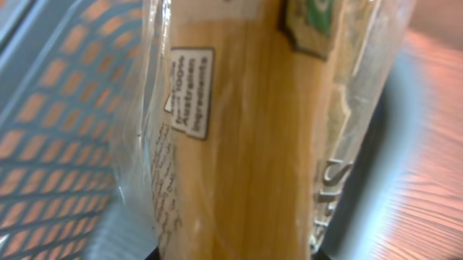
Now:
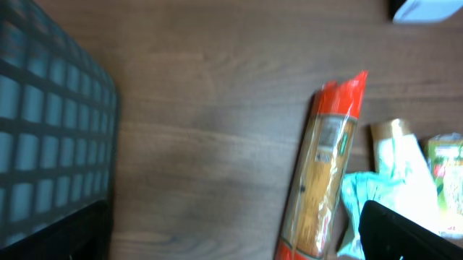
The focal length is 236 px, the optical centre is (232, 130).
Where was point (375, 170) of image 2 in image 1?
out of view
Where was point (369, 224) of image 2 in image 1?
on the gripper
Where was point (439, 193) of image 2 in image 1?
out of view
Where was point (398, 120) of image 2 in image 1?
out of view
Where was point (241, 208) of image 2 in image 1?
out of view
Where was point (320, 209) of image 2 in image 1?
out of view
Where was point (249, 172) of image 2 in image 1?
out of view
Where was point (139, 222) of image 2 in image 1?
out of view
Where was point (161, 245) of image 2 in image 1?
out of view
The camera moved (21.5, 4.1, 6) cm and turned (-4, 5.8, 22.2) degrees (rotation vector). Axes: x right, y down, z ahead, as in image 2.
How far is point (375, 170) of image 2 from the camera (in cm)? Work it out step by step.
In image 1: out of view, so can't triangulate
Depth by eye: about 35.8 cm
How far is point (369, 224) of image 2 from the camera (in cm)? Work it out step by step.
In image 1: it moves with the camera, so can't triangulate
Depth by eye: about 8.6 cm
